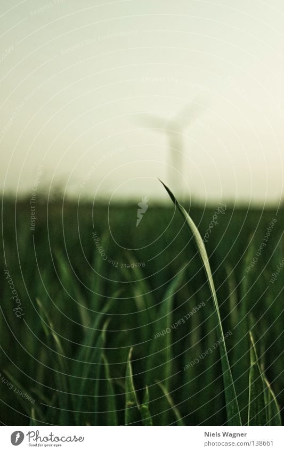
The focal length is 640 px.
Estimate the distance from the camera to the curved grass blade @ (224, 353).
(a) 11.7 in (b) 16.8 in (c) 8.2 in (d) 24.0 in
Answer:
(b)
